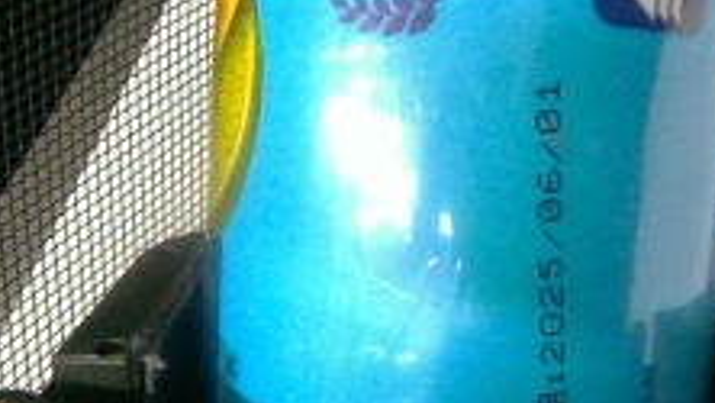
1. Where along the depth axis is the blue canister @ 471,217, counting from the camera in cm?
Looks like 5.2 cm.
2. Is the spot at pixel 194,188 nearer the camera than the spot at pixel 278,382 is? (Y/N)
N
3. distance from the spot at pixel 243,378 to the blue canister @ 471,217 in cm?
I'd say 2.4 cm.
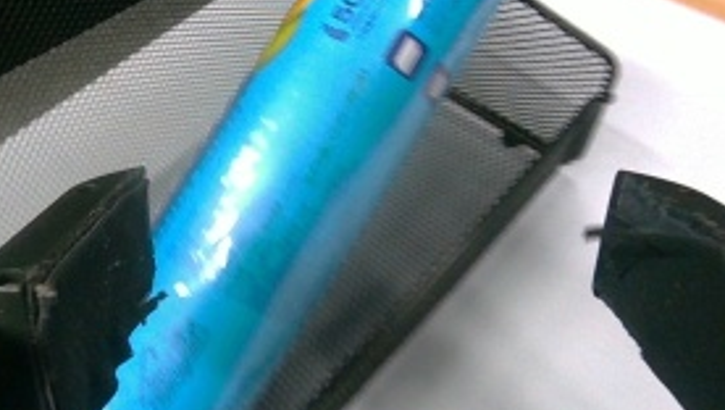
4. Where along the depth axis is the spot at pixel 679,122, counting from the camera in cm?
Looks like 29.0 cm.
5. Is the spot at pixel 429,300 nearer the camera than the spot at pixel 98,206 is? (Y/N)
N
6. distance from the spot at pixel 98,206 to the spot at pixel 492,366 in cm?
I'd say 19.5 cm.
